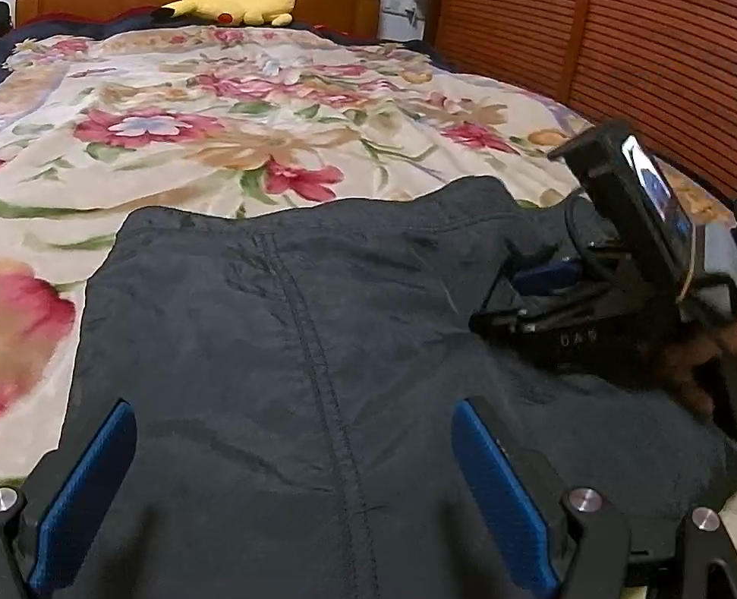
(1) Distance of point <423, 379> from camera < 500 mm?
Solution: yes
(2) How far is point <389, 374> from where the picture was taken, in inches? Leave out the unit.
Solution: 7.9
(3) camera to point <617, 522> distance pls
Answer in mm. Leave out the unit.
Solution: 70
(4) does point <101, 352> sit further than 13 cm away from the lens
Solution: yes
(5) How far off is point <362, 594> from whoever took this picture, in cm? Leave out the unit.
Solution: 12.2
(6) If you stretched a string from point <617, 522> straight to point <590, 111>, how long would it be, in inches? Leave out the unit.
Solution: 45.1
